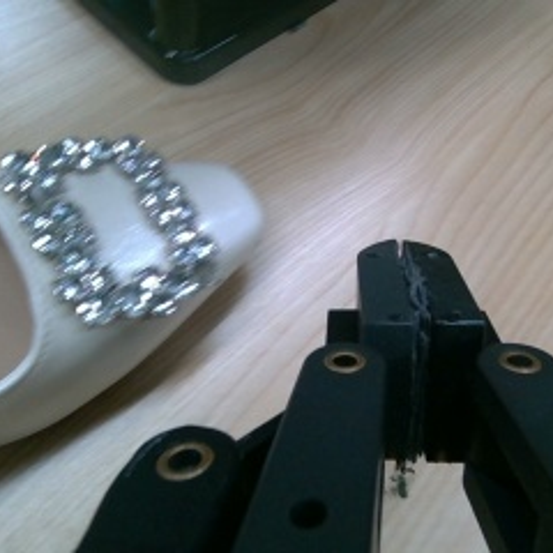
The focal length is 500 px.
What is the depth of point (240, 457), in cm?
6.1
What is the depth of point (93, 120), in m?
0.19
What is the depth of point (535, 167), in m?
0.24
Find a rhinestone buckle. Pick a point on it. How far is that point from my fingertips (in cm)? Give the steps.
Where the fingertips would meet: pixel (395, 285), depth ≈ 11.2 cm
Rhinestone buckle: pixel (104, 298), depth ≈ 11.9 cm
Forward = object depth - fingertip depth = 11.9 - 11.2 = 0.7 cm
Right of the fingertips ≈ -6.8 cm
Down from the fingertips ≈ 0.3 cm
Total distance = √(forward² + right² + down²) = √(0.7² + (-6.8)² + 0.3²) = 6.8 cm
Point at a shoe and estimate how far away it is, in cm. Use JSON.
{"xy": [33, 279], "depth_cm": 11.3}
